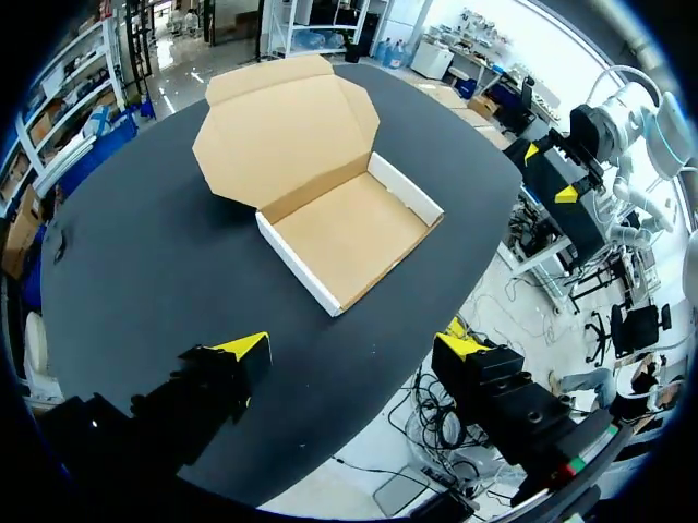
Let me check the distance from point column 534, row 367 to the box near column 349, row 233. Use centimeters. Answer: Just about 171.8 cm.
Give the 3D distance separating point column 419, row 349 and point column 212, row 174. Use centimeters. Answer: Roughly 30.4 cm.
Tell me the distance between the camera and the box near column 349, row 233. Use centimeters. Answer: Close to 29.3 cm.
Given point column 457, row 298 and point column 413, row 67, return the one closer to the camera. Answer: Point column 457, row 298, it seems.
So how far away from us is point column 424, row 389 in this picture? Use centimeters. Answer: The camera is 81.5 cm from point column 424, row 389.
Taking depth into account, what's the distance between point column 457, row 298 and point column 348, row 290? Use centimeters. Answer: About 15.3 cm apart.
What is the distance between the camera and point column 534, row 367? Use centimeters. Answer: The depth is 108.3 cm.
